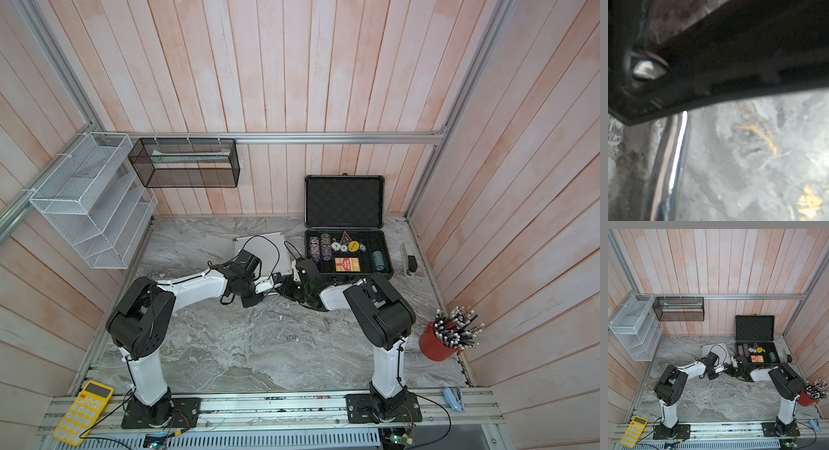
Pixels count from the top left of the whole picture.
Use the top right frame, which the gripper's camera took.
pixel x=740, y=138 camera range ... 0.102m.
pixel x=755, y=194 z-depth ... 0.103m.
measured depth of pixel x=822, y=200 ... 0.108m.
